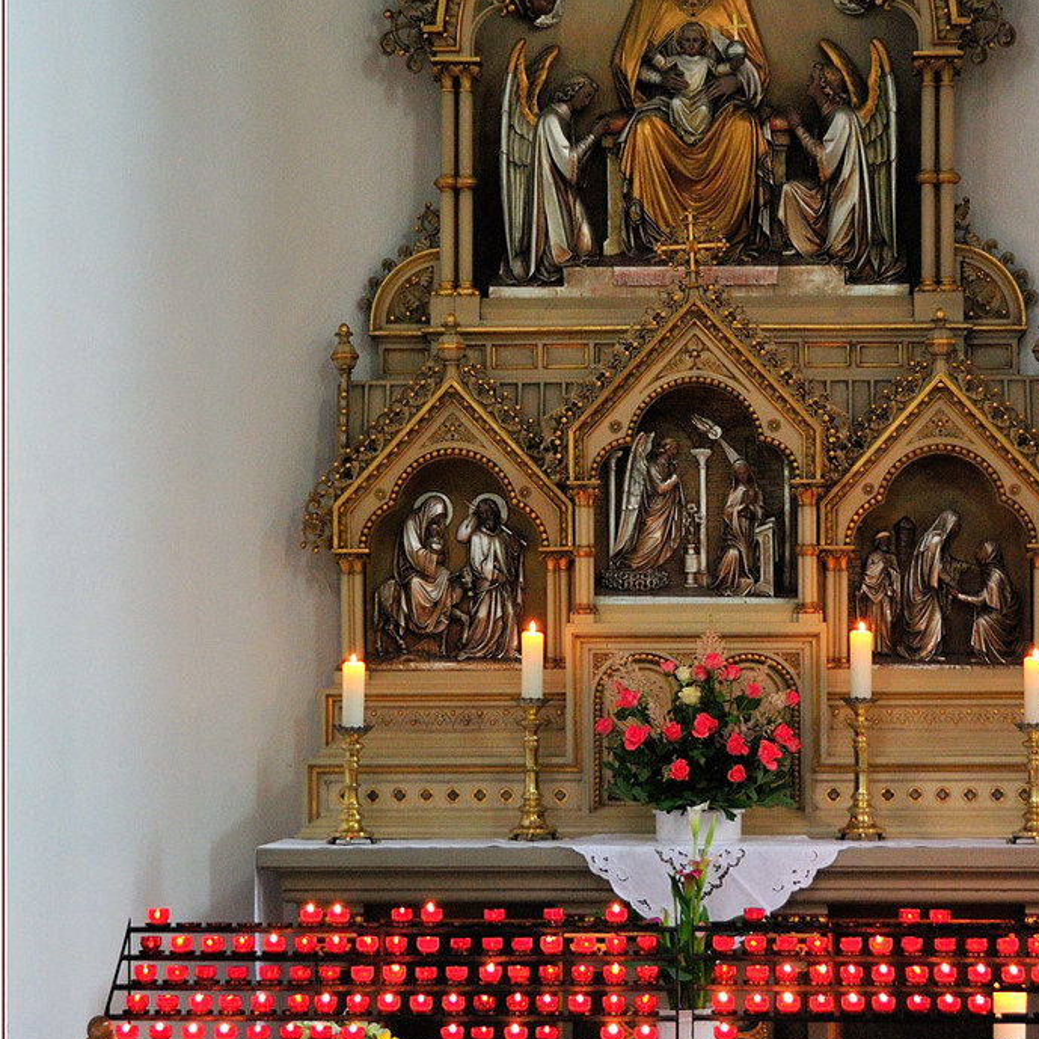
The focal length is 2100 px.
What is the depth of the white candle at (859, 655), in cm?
776.6
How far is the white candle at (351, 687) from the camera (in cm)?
762.1
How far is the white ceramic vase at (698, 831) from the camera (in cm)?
758.2
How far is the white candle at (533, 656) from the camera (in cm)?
780.9
